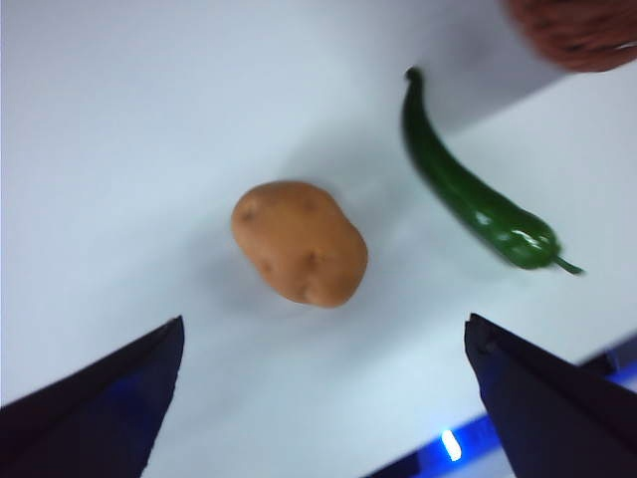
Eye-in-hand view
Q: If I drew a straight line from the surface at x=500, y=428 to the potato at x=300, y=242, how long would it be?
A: around 18.1 cm
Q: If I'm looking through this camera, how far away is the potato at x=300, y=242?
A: around 25.4 cm
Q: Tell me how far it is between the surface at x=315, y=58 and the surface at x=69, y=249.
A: around 23.3 cm
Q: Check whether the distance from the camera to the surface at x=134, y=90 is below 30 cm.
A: no
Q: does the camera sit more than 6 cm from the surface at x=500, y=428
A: yes
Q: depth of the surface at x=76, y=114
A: around 35.4 cm
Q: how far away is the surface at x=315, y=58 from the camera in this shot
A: around 34.6 cm
